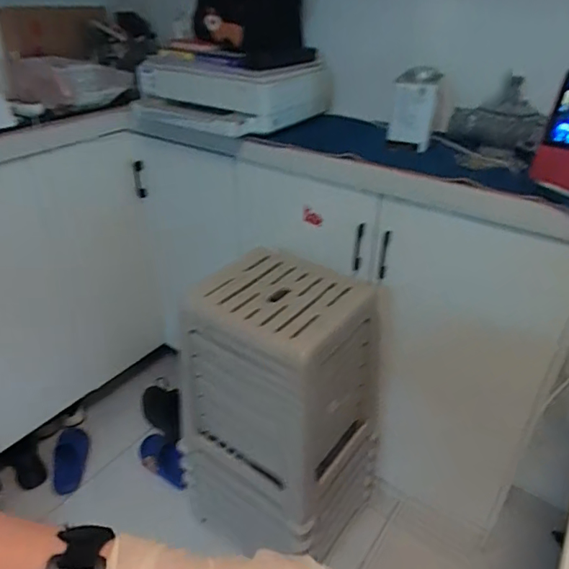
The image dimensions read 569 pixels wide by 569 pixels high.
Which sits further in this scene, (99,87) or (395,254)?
(99,87)

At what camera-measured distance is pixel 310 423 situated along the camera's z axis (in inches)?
39.84

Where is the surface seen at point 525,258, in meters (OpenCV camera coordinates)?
(0.480, -0.052, 0.962)

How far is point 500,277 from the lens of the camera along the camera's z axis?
3.407 ft

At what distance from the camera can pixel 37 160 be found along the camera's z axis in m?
1.281

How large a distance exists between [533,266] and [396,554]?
0.953 m

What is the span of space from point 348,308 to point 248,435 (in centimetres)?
41.3

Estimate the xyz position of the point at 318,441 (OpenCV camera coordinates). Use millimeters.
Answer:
(75, 345, 1057)

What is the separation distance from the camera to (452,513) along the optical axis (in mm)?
1364

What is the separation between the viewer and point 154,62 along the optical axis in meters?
1.154

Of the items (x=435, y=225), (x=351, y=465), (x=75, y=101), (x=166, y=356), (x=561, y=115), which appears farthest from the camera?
(x=166, y=356)

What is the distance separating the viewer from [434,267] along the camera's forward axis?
1066mm

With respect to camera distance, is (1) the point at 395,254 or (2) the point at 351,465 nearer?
(1) the point at 395,254

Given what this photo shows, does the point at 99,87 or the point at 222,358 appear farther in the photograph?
the point at 99,87

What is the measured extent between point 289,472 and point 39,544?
0.844 metres

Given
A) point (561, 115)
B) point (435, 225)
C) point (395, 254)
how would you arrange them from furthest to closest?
1. point (395, 254)
2. point (435, 225)
3. point (561, 115)

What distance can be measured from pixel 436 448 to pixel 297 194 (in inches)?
32.53

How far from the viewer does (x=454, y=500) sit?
1.363m

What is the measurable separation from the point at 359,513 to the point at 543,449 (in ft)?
1.857

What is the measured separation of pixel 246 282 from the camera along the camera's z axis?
1.086 meters

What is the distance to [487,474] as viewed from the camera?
4.320 feet

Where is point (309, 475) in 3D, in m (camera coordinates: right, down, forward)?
(0.055, 0.426, 1.075)

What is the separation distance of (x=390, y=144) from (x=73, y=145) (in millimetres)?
883
